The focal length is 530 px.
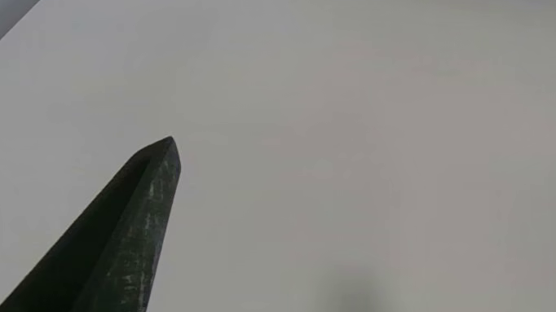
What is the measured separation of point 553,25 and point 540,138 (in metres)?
0.130

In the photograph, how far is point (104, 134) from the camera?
272 millimetres

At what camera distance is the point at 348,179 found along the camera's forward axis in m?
0.243

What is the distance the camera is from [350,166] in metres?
0.249

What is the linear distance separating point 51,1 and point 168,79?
13.3 cm

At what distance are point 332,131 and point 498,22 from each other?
167 mm

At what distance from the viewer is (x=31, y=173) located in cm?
25.3

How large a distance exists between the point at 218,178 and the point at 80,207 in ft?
0.197

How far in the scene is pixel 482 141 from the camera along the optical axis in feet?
0.854

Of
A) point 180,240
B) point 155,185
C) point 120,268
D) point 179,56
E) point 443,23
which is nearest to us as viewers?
point 120,268

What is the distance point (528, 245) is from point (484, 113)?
0.297 feet

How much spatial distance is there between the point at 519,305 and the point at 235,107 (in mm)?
171

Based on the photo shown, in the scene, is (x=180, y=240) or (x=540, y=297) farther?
(x=180, y=240)

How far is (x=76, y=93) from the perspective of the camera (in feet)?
0.982

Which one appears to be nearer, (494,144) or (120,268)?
(120,268)

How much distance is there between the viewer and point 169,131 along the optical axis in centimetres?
27.2

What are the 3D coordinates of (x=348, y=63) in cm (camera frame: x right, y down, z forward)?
(4.3, -5.5, 31.5)

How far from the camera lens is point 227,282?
0.671 ft

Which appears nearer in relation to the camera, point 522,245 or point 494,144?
point 522,245

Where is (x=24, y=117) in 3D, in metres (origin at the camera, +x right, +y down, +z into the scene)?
(-0.129, -0.019, 0.285)

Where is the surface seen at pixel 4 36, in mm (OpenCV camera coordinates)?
(-168, -74, 345)

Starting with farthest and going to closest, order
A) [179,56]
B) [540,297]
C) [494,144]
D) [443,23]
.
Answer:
[443,23]
[179,56]
[494,144]
[540,297]

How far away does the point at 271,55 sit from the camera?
1.057ft
